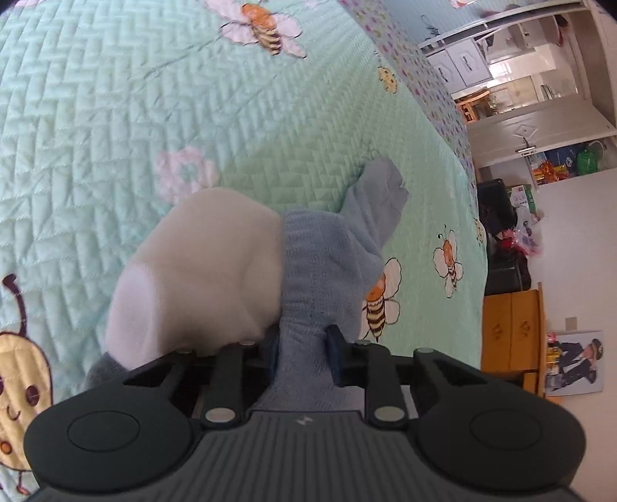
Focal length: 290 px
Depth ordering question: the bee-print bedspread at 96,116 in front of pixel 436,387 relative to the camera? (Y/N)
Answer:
N
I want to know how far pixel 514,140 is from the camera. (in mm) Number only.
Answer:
2004
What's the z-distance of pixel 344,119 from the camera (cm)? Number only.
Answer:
38.1
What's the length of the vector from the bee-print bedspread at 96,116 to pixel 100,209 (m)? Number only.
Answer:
0.076
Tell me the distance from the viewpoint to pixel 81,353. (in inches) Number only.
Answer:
5.2
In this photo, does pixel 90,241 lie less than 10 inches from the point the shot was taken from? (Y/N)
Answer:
Y
